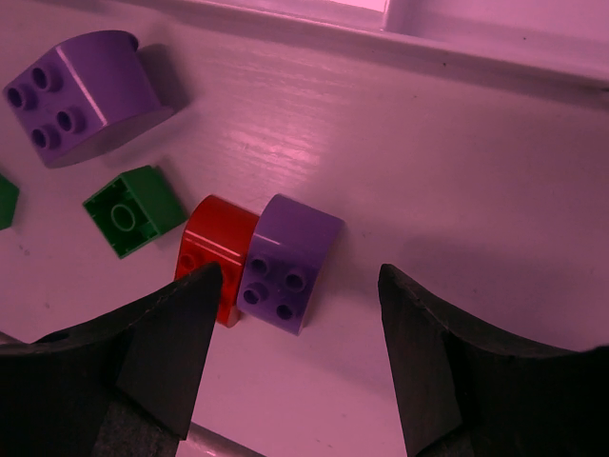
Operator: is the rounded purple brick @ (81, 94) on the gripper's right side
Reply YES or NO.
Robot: NO.
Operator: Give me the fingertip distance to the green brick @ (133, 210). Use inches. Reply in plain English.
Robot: The fingertips are 3.2 in from the green brick @ (133, 210).
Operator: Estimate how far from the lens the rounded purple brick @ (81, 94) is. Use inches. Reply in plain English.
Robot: That's 5.2 in.
